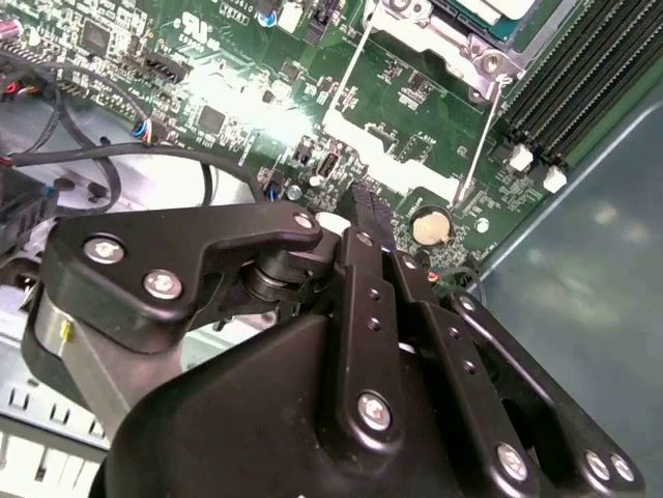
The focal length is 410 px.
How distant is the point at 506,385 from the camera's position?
103mm

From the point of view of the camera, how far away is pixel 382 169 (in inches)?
5.97

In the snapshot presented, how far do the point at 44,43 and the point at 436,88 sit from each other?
177 mm

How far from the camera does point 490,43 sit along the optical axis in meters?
0.169

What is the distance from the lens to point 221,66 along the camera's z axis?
7.22 inches

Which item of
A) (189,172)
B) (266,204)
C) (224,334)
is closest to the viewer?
(266,204)

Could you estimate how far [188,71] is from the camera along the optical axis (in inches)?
7.29

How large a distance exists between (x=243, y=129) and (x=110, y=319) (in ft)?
0.488

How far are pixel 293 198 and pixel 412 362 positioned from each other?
0.455 feet

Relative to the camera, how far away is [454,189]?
6.25 inches

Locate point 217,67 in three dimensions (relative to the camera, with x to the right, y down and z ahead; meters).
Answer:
(-0.051, -0.080, 0.184)

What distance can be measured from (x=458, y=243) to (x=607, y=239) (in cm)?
7.4

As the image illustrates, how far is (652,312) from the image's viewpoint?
0.135 m

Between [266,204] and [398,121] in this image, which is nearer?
[266,204]

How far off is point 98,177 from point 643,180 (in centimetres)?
26.7

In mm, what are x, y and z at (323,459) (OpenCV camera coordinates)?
(-1, 31, 60)

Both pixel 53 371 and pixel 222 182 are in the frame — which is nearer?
pixel 53 371

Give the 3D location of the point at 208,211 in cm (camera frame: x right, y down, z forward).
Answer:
(-2.9, -0.9, 9.8)

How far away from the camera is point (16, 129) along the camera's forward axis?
0.207 m

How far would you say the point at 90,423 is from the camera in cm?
19.5

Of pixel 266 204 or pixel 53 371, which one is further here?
pixel 266 204

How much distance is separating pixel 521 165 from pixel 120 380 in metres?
0.175

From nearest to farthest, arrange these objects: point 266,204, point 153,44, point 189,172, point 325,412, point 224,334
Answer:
1. point 325,412
2. point 266,204
3. point 224,334
4. point 153,44
5. point 189,172
